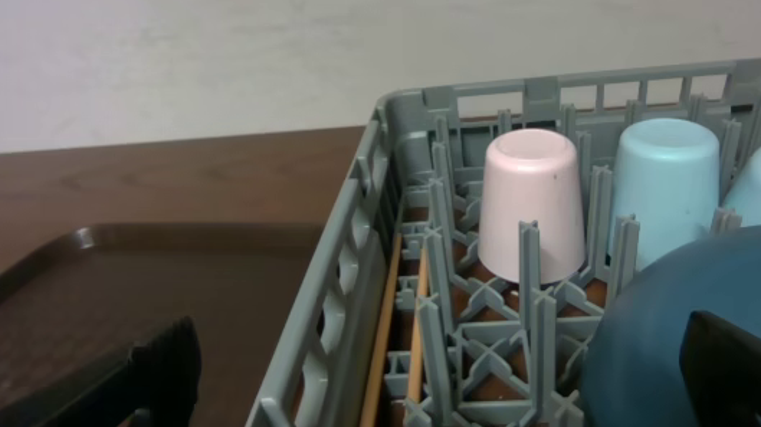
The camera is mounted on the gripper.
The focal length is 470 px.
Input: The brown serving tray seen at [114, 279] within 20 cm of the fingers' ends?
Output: no
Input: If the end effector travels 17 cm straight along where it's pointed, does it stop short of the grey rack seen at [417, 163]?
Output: yes
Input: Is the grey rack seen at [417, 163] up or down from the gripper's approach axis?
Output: down
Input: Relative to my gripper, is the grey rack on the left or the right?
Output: left
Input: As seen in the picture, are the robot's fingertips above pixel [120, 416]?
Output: yes
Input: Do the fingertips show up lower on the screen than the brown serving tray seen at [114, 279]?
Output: yes
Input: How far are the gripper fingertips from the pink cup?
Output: 19.5 cm
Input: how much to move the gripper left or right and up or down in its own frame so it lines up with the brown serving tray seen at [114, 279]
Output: 28.6 cm left; 16.9 cm down
